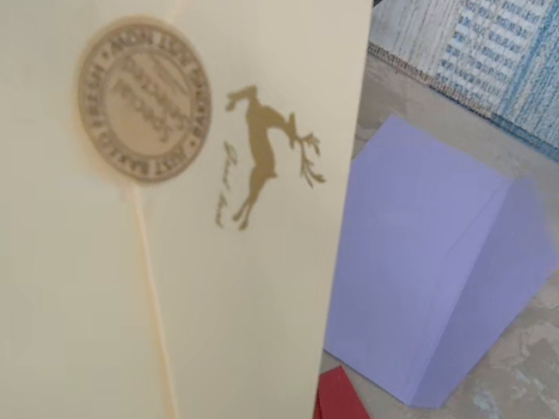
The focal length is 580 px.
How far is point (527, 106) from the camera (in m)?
0.526
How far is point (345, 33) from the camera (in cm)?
13.3
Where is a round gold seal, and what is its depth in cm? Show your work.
Pixel: (143, 83)
Edge pixels: (85, 129), (203, 70)
Size in the image = √((203 - 85)² + (129 - 70)²) = 132 px
True size ≈ 2.3 cm
Depth = focal length · true size / size in the image = 580 · 2.3 / 132 = 10.1 cm
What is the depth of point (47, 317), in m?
0.085
